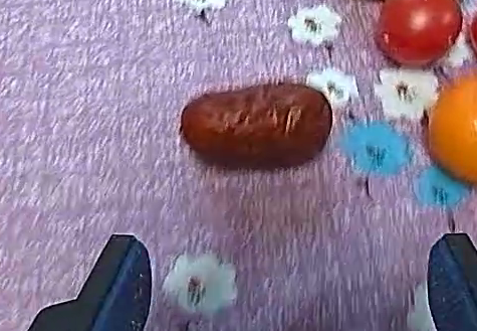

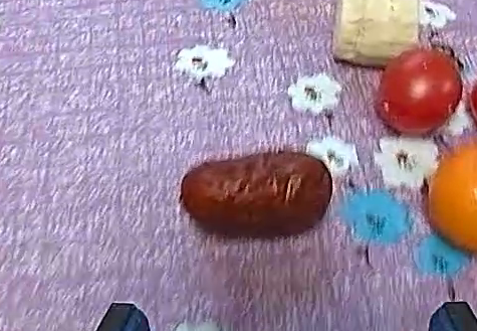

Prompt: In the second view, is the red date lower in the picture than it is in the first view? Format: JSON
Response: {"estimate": "yes"}

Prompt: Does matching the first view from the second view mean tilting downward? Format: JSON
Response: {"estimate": "yes"}

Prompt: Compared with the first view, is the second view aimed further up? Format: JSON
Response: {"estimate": "yes"}

